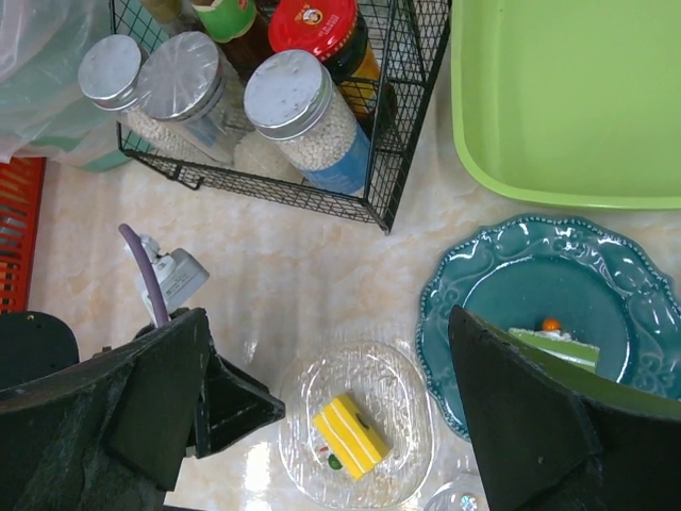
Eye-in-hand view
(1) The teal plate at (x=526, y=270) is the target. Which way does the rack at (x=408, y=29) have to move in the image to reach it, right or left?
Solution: right
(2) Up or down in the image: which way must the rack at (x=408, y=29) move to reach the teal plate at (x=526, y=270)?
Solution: down
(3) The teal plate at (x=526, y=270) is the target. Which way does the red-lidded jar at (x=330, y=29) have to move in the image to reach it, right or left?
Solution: right
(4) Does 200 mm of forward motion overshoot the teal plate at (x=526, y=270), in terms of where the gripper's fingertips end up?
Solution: yes
